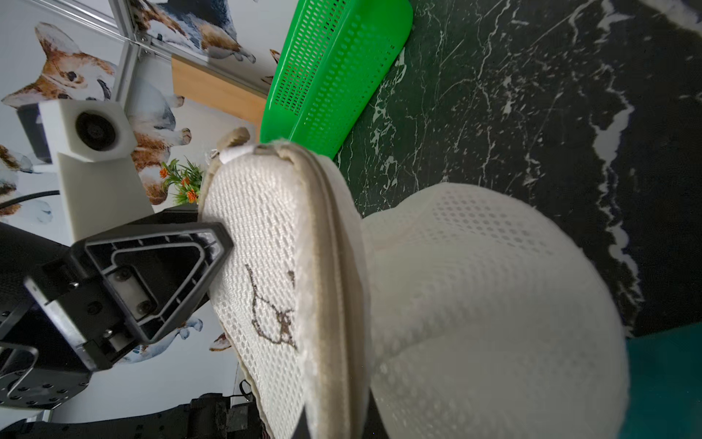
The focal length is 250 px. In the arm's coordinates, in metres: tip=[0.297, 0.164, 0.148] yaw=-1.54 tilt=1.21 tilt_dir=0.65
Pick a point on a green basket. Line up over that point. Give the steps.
Green basket: at (347, 37)
Where the gripper would land: (516, 352)
Error right in the image: about -0.058 m
Error up in the image: about 0.298 m
Image right, in the arm's axes = (cos(yaw), sin(yaw)) = (cos(-1.54), sin(-1.54)) = (0.031, -1.000)
Image up, in the arm's axes = (-sin(yaw), cos(yaw)) = (1.000, 0.031)
Move = error right * image right + error up * image up = -0.058 * (0.031, -1.000) + 0.298 * (1.000, 0.031) = (0.296, 0.067) m
New position = tip + move = (0.297, 0.164) + (0.296, 0.067) = (0.593, 0.231) m
Length of the move = sqrt(0.296^2 + 0.067^2) = 0.303 m
Already lined up (within 0.02 m)? 0.303 >= 0.02, so no
